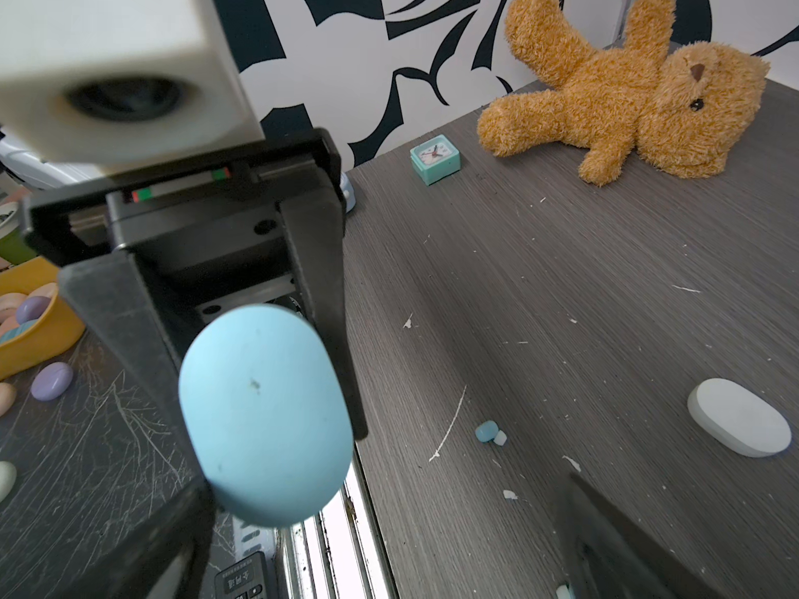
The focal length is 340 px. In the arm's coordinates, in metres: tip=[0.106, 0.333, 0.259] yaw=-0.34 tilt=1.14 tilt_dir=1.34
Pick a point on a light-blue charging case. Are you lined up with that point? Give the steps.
Light-blue charging case: at (267, 420)
Spot straight below the gripper: (460, 548)
Error right in the picture ≈ -0.026 m
Error up in the picture ≈ 0.013 m
Picture right, in the arm's axes = (cos(yaw), sin(yaw)) = (cos(-0.34), sin(-0.34)) = (0.943, -0.333)
Picture up, in the arm's axes = (-sin(yaw), cos(yaw)) = (0.333, 0.943)
Move = error right × picture right + error up × picture up = -0.026 × (0.943, -0.333) + 0.013 × (0.333, 0.943) = (-0.020, 0.021) m
Goal = tip + move = (0.106, 0.333) + (-0.020, 0.021) = (0.086, 0.354) m
Distance to move = √((-0.020)² + 0.021²) = 0.029 m
Lined up (within 0.02 m)? 0.029 ≥ 0.02, so no
